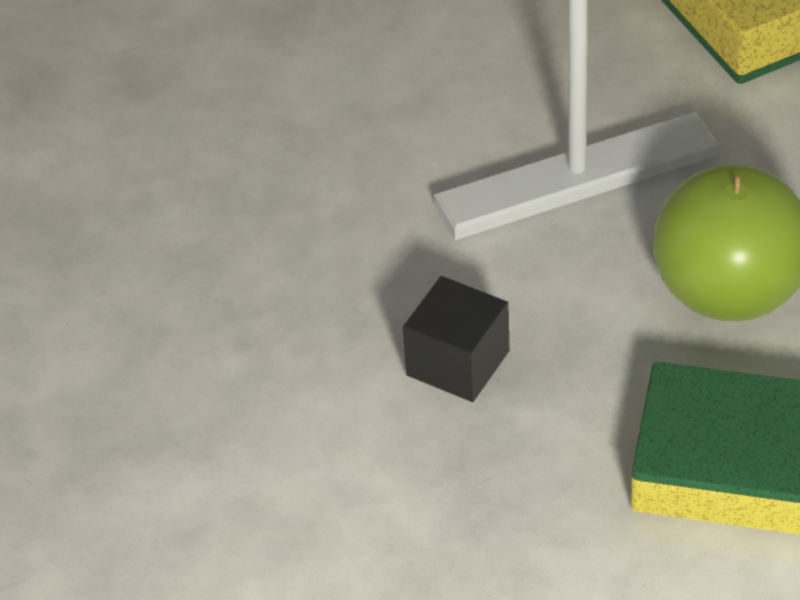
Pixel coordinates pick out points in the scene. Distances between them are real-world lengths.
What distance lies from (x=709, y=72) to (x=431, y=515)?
0.355 meters

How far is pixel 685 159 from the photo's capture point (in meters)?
1.374

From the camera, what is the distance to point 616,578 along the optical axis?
1.196 meters

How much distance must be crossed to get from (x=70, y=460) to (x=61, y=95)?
0.275m

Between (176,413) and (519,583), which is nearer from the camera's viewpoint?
(519,583)

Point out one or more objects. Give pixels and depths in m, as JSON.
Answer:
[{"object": "cube", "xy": [456, 338], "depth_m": 1.251}]

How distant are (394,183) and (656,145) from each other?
14.8 cm

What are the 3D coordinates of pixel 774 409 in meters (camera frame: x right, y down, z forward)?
(0.186, 0.054, 1.220)

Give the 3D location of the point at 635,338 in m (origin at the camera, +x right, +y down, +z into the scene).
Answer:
(0.124, 0.020, 1.298)

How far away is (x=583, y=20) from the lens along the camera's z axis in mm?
1282

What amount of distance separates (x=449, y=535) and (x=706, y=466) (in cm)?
13.1

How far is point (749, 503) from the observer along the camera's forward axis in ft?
3.922

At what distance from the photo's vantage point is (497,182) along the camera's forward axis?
4.472 feet

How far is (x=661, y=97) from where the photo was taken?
1.419 meters

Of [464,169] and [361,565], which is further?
[464,169]

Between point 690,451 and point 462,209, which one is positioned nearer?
point 690,451

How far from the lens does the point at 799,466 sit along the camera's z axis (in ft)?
3.923

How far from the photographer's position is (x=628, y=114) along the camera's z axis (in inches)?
55.55
